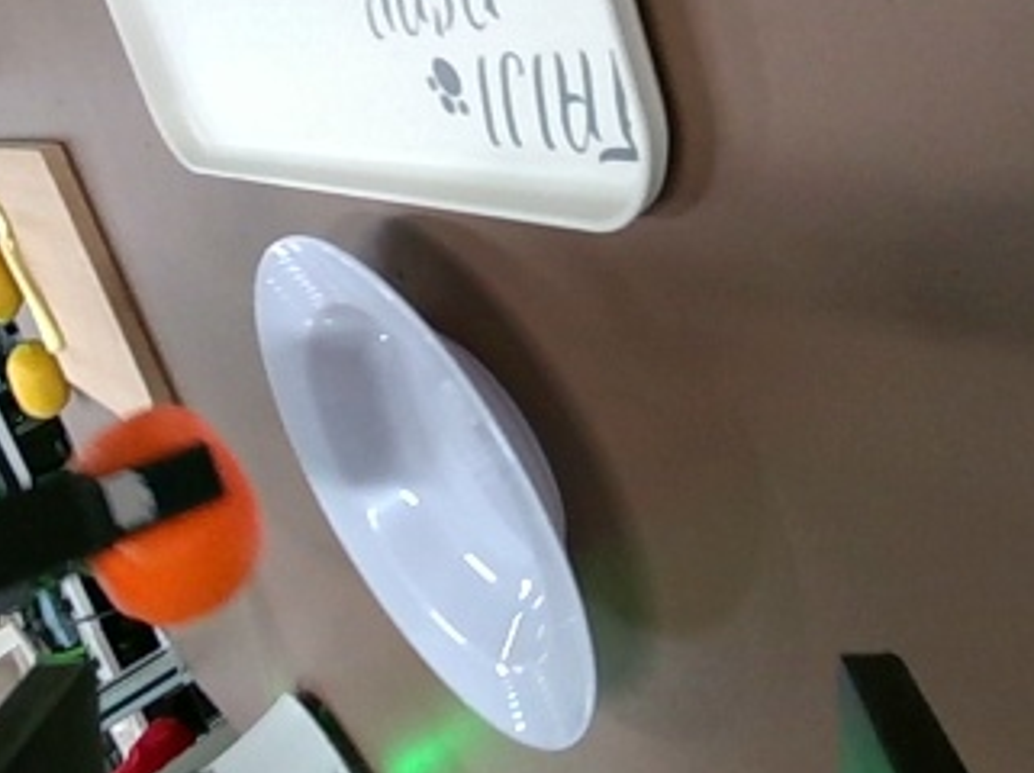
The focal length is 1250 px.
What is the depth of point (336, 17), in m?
0.431
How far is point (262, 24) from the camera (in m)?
0.484
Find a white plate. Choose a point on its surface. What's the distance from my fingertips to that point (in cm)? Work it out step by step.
Where the fingertips would meet: at (473, 674), depth: about 16.4 cm
White plate: at (423, 458), depth: about 52.1 cm
Forward = object depth - fingertip depth = 52.1 - 16.4 = 35.7 cm
Right of the fingertips: about -4.4 cm
Down from the fingertips: about 4.0 cm
Distance = sqrt(forward^2 + right^2 + down^2) = sqrt(35.7^2 + (-4.4)^2 + 4.0^2) = 36.2 cm
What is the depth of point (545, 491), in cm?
43.1
